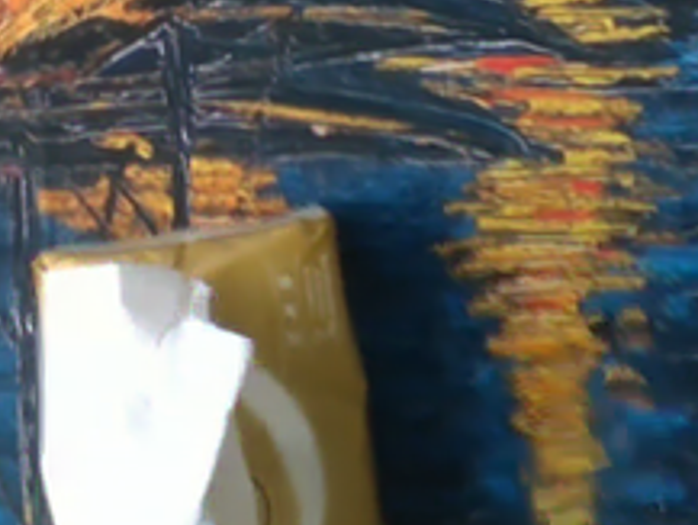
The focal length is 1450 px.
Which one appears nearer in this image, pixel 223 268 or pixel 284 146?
pixel 223 268

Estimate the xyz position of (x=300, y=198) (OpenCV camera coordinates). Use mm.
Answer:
(-15, -20, 455)

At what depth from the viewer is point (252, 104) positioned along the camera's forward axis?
0.454 meters

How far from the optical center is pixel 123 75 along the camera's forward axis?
451 millimetres

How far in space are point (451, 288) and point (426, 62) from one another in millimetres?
71

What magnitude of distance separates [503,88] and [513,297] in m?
0.065

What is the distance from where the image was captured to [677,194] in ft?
1.505

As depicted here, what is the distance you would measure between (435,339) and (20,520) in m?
0.142

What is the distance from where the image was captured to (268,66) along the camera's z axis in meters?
0.453

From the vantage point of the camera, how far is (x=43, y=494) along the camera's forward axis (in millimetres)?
455

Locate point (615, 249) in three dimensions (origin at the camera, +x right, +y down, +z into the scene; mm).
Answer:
(82, -4, 459)

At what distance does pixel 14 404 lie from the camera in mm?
454

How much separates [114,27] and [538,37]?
132mm

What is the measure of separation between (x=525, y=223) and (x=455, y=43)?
6.0 centimetres

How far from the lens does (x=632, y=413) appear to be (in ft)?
1.514

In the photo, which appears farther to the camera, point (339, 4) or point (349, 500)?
point (339, 4)

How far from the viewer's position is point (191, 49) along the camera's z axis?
452 millimetres

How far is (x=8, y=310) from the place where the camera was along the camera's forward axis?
452 millimetres

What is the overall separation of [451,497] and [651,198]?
0.111 meters

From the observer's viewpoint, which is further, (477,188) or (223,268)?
(477,188)

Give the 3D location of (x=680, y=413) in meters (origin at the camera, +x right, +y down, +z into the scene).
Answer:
(0.101, 0.046, 0.462)
